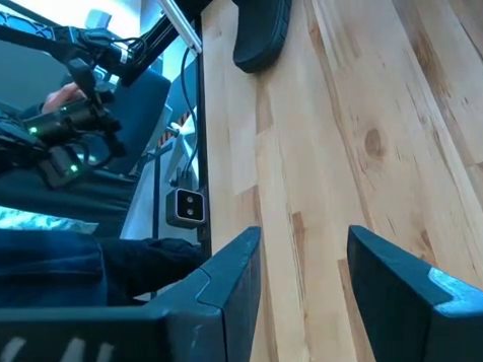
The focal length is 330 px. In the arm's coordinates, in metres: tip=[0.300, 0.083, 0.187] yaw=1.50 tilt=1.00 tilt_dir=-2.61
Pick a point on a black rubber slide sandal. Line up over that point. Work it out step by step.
Black rubber slide sandal: pixel (263, 25)
Where the gripper would land: (464, 286)
Offset right in the picture ~ -0.169 m
Offset up in the picture ~ 0.352 m
Picture right, in the arm's axes = (cos(yaw), sin(yaw)) = (cos(1.50), sin(1.50)) = (0.071, 0.997)
Picture up, in the arm's axes = (-sin(yaw), cos(yaw)) = (-0.997, 0.071)
Move = offset right * picture right + offset up * picture up = -0.169 * (0.071, 0.997) + 0.352 * (-0.997, 0.071) = (-0.363, -0.144) m
Goal = tip + move = (0.300, 0.083) + (-0.363, -0.144) = (-0.063, -0.061) m
Length of the move = sqrt((-0.363)**2 + (-0.144)**2) = 0.391 m
Lined up before moving (within 0.02 m)? 0.391 >= 0.02, so no
